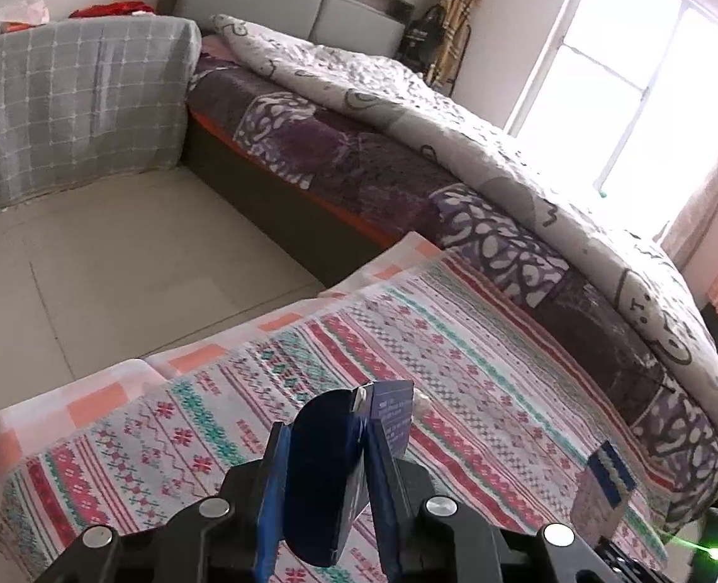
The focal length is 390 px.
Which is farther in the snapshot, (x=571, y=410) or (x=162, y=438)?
(x=571, y=410)

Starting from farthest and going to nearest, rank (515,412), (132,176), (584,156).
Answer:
(584,156)
(132,176)
(515,412)

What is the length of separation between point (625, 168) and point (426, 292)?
93.73 inches

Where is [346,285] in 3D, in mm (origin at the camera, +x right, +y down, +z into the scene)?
(-18, -9, 565)

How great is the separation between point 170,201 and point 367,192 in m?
0.621

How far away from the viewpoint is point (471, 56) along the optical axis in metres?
2.346

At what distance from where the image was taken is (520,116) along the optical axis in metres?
2.347

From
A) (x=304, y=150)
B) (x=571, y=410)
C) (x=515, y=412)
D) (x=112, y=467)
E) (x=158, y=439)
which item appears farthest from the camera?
(x=304, y=150)

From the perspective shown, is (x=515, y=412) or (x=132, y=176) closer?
(x=515, y=412)

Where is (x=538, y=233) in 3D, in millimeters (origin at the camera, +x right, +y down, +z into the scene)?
(340, -117, 677)

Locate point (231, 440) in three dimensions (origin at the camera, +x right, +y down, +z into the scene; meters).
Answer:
(-0.103, 0.121, 0.288)

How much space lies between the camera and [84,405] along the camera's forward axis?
10.27 inches

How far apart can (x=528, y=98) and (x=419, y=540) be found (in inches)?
112.85

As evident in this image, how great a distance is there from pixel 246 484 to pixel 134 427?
24.6 cm

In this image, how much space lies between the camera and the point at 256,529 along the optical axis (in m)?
0.064

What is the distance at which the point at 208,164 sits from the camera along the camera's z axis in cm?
108.9

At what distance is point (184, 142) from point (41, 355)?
0.867 meters

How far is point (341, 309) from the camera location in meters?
0.462

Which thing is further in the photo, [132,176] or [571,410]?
[132,176]

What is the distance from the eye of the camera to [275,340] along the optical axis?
1.258 ft

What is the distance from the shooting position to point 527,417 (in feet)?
1.375

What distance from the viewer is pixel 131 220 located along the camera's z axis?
0.890m

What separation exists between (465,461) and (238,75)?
1124 millimetres
